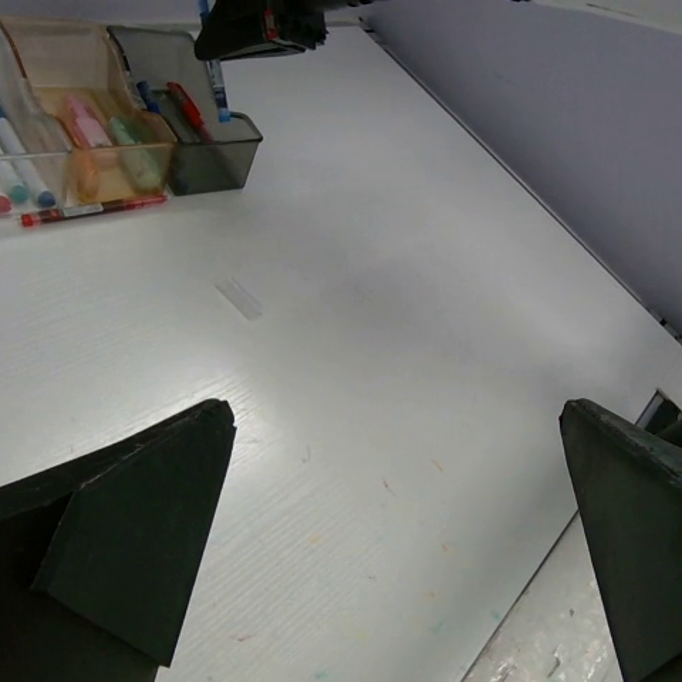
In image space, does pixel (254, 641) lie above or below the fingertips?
below
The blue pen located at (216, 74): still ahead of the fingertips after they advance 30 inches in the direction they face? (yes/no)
no
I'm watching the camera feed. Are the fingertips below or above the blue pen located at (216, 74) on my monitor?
below
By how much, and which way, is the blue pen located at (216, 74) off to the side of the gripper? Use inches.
6.4 inches left
